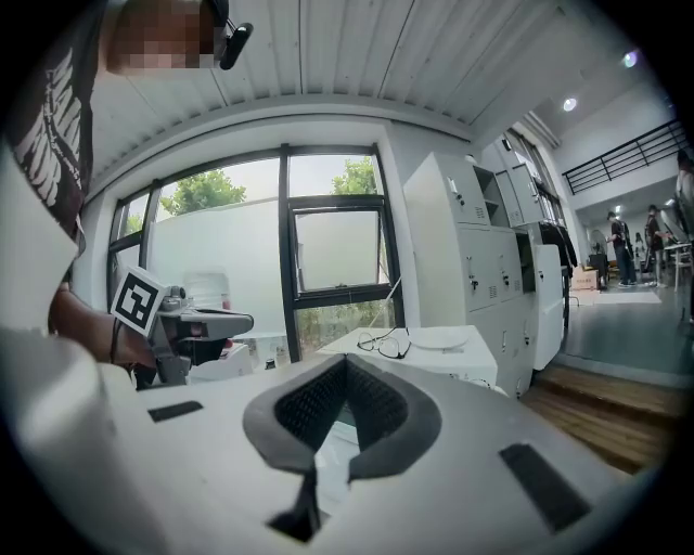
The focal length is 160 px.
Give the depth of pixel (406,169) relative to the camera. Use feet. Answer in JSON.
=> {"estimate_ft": 3.8}
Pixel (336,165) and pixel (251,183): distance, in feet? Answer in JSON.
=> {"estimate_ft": 2.8}
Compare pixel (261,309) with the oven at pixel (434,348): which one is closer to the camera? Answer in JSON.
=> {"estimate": "oven at pixel (434,348)"}
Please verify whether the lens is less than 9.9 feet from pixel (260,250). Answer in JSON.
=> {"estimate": true}
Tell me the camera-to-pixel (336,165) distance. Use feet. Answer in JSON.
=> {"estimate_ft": 4.9}
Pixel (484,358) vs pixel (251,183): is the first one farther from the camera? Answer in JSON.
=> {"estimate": false}
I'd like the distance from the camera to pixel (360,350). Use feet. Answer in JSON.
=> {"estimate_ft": 1.3}
